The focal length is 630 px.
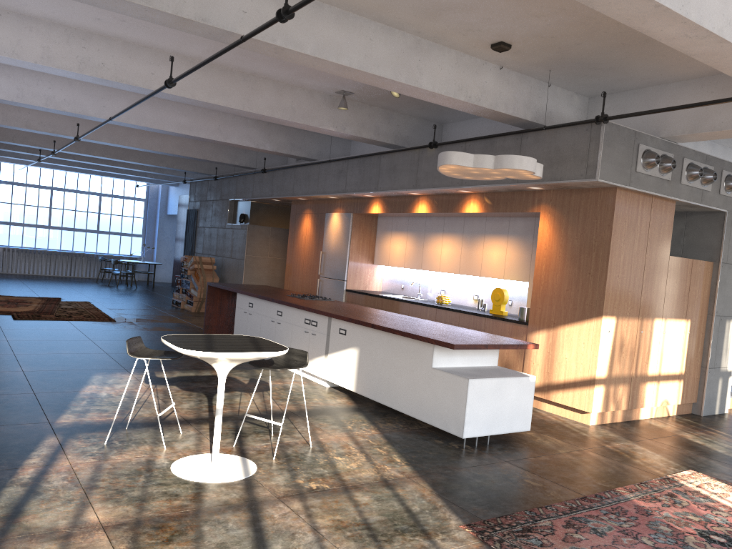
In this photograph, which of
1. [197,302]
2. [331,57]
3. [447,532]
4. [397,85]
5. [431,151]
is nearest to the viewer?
[447,532]

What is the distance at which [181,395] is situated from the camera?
6.81m

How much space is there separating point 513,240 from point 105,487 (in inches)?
251

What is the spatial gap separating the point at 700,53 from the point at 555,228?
3.10 meters

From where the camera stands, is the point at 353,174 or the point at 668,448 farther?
the point at 353,174

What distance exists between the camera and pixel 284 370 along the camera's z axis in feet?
28.7

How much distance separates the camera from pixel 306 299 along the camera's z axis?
9342mm

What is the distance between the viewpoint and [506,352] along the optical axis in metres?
8.28

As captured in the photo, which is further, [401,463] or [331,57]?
[331,57]

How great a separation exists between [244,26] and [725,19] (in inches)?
148

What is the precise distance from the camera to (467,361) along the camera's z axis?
6467 millimetres

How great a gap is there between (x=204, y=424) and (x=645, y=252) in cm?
526

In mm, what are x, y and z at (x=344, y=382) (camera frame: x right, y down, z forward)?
(-568, 1109, 7491)

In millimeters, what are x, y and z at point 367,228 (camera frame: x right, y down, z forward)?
(-469, -1114, 11758)

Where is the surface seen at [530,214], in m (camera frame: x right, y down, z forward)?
(1.82, -0.98, 8.41)

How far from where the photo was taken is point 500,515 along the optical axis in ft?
14.3

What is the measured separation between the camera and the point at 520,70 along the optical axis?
23.8ft

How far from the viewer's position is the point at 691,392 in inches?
329

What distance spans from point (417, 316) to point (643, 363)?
3479 mm

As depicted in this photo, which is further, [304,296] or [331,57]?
[304,296]

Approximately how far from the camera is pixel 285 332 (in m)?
8.83

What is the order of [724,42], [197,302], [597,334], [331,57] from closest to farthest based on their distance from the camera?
[724,42] → [331,57] → [597,334] → [197,302]

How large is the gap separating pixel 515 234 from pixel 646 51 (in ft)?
10.6
